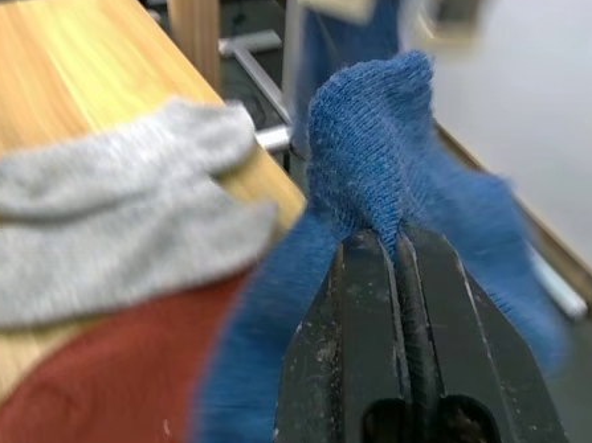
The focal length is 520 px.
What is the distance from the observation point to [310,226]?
0.124 m

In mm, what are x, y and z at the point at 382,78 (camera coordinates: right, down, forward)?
(19, -32, 115)

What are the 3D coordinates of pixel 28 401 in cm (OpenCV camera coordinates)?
(-13.3, 9.0, 27.9)

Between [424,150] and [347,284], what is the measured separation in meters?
0.061

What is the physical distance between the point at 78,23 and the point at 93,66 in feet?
0.291

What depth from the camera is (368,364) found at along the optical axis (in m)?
0.063

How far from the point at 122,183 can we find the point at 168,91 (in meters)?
0.127

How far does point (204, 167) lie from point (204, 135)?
3.4cm

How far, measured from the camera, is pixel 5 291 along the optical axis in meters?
0.313

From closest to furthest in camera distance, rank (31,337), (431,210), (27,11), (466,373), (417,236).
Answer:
(466,373), (417,236), (431,210), (31,337), (27,11)

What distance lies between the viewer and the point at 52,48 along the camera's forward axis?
0.507m

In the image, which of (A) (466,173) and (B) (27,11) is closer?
(A) (466,173)

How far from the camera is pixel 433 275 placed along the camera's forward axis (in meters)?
0.076

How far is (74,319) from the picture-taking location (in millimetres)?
322

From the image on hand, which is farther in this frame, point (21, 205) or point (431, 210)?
point (21, 205)

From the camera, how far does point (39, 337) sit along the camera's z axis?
0.318 m

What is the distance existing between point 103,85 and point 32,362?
0.854ft

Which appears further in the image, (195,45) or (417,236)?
(195,45)

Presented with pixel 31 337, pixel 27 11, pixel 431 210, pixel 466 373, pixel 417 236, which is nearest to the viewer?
pixel 466 373

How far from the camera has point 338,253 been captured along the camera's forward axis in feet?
0.277

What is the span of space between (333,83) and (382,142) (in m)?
0.017

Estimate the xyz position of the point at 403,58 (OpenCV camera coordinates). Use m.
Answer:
(0.025, -0.038, 0.118)

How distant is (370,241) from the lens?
0.086 m
